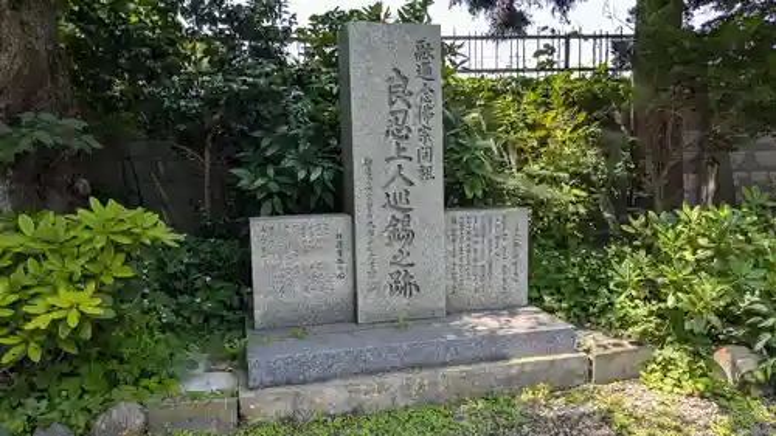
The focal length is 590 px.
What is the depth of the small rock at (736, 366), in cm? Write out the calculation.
Edge pixels: (724, 377), (756, 354)
Real span ≈ 20.4 cm
Span in pixels = sqrt((756 - 724)^2 + (377 - 354)^2) = 39 px
Distance = focal length * real span / span in pixels = 590 * 20.4 / 39 = 308.6 cm
